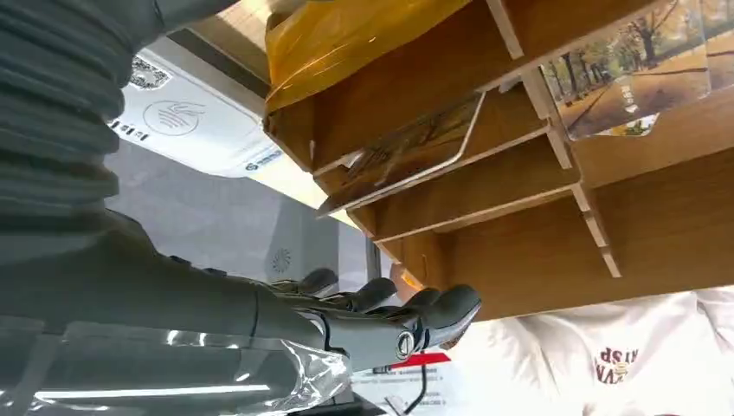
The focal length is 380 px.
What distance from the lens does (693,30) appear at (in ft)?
0.48

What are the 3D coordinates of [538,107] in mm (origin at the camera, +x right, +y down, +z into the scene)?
(62, -38, 136)

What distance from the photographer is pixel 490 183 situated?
17.0cm

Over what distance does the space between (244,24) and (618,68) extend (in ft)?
0.60

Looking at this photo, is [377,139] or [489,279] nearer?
[377,139]

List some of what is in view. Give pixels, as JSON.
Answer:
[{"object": "glossy flat card", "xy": [407, 151]}]

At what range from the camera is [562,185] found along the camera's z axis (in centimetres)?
15.1

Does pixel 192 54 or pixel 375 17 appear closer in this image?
pixel 375 17

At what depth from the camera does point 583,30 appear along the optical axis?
11.4cm

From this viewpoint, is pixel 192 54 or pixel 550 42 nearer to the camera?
pixel 550 42

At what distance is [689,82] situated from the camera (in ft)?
0.53

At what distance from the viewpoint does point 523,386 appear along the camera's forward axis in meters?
0.64

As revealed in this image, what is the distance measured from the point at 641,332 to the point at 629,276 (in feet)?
1.84

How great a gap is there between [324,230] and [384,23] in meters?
1.33

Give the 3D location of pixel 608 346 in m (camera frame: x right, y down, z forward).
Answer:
(0.403, 0.226, 0.620)

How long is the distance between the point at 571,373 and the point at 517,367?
0.09m

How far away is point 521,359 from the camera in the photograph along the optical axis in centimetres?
63.9

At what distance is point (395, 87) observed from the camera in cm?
15.9
